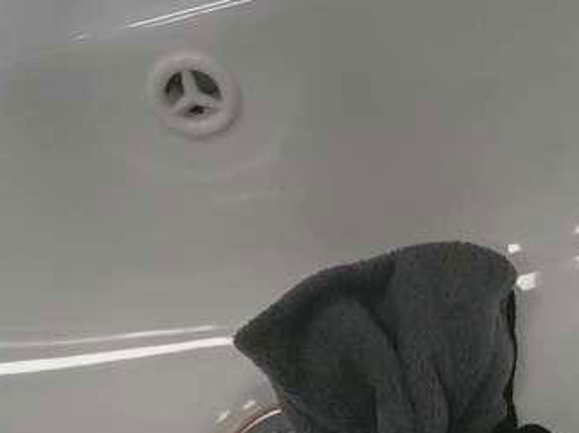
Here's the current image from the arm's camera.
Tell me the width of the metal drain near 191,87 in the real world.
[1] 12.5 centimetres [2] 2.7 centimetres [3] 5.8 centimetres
2
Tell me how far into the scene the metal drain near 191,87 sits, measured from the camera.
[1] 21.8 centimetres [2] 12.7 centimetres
1
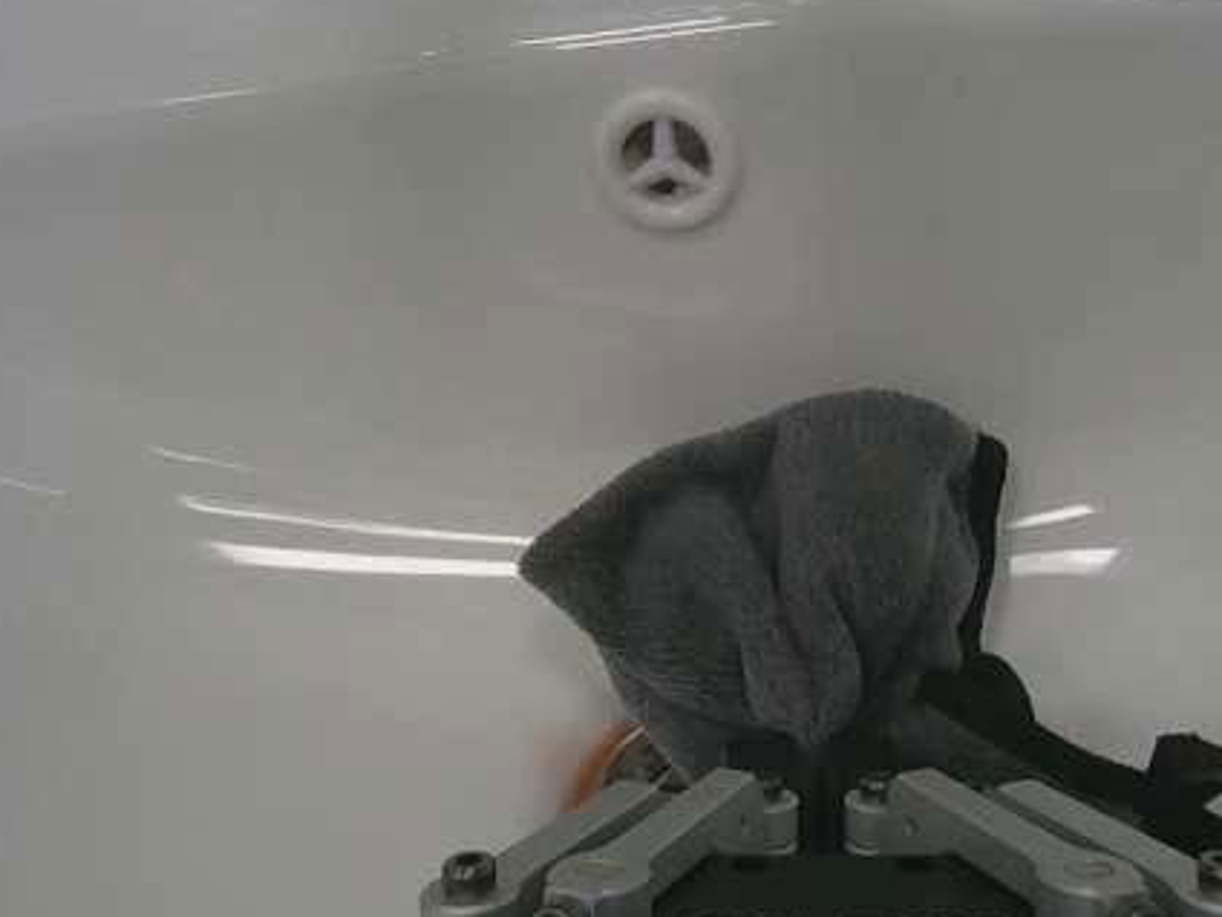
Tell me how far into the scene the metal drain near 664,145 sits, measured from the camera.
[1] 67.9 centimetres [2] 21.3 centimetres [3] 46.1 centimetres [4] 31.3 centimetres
2
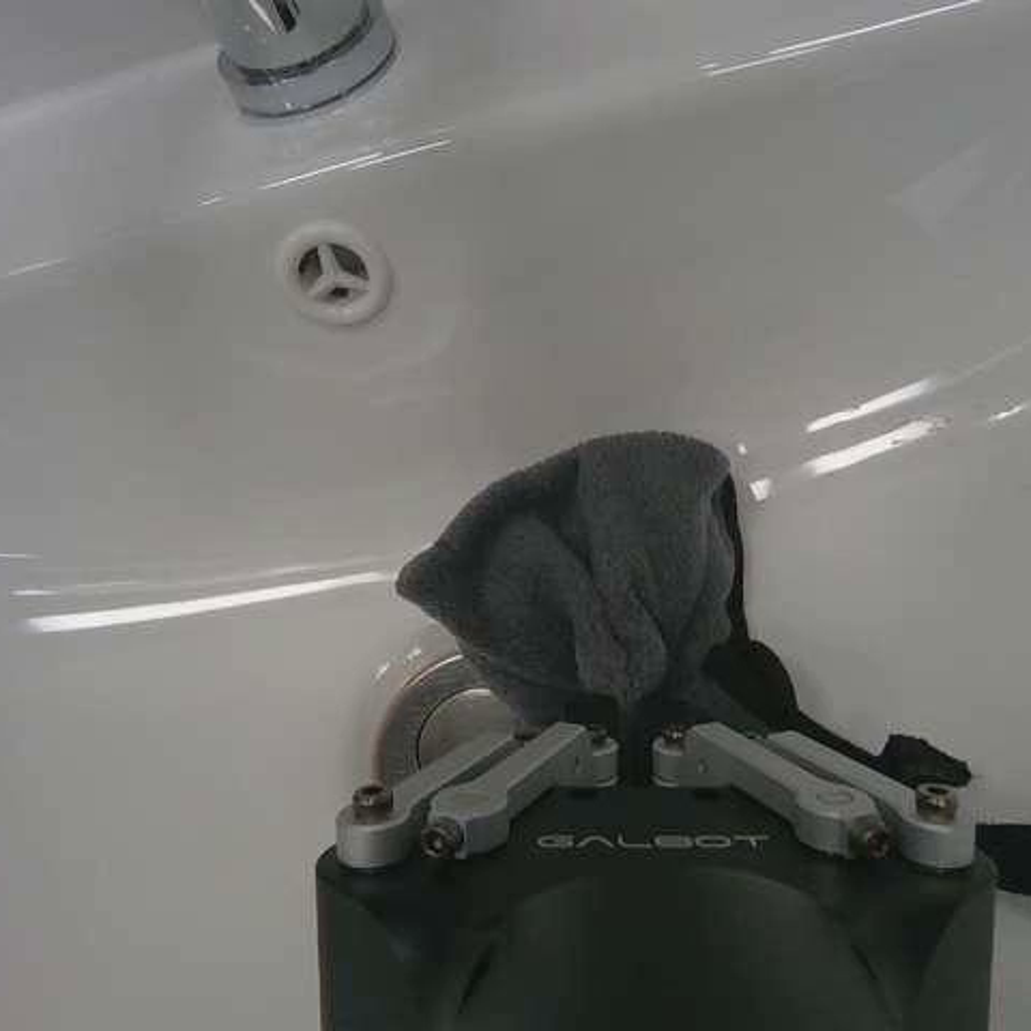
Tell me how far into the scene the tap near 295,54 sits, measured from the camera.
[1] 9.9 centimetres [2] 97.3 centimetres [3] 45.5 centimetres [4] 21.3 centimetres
4
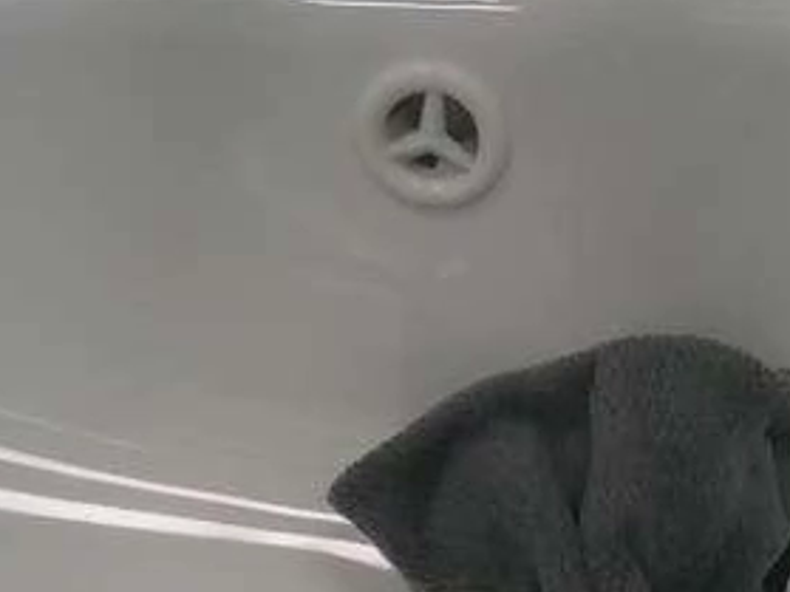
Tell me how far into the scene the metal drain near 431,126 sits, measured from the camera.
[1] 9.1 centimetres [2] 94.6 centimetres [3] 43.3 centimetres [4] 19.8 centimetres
4
